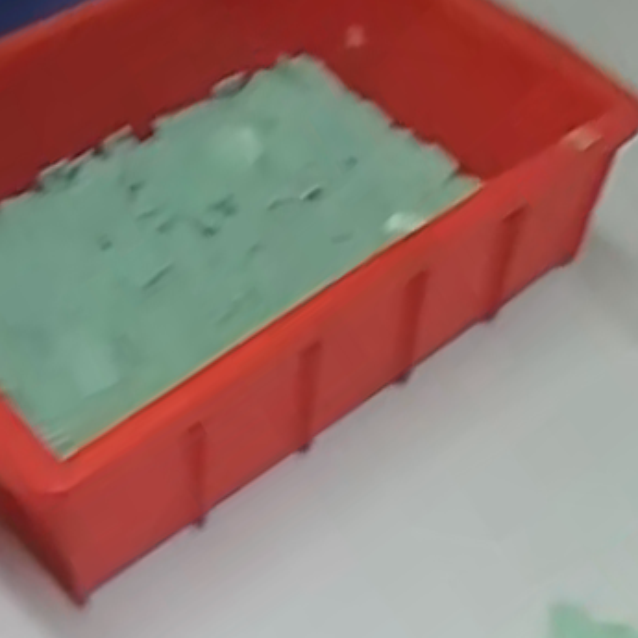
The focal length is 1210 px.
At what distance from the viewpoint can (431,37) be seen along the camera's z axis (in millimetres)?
346

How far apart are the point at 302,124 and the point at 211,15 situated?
0.152 ft

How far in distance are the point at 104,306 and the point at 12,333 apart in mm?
27

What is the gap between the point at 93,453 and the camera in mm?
238

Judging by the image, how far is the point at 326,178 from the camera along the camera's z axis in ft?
1.224

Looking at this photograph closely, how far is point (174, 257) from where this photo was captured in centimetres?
34.5

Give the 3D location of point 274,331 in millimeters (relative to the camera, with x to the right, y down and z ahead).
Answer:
(-10, 3, 263)

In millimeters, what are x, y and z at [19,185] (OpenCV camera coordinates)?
(-87, -39, 346)

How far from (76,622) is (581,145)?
0.171 metres

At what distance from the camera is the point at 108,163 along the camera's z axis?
1.188ft

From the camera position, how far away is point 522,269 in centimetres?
34.3

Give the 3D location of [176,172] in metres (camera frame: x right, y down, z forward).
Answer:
(-0.043, -0.044, 0.361)

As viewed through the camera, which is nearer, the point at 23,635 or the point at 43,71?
the point at 23,635

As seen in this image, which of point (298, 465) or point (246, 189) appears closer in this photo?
point (298, 465)

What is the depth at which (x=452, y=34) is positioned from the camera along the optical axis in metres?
0.340

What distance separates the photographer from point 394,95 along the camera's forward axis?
38.6cm

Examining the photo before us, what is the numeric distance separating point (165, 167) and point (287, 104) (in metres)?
0.050

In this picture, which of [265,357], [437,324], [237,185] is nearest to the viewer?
[265,357]

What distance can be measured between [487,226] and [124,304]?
100 millimetres

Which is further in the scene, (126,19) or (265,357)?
(126,19)

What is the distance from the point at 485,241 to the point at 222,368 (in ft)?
0.288

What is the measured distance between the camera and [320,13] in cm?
38.0

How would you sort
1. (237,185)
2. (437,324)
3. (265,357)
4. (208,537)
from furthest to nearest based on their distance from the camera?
(237,185)
(437,324)
(208,537)
(265,357)
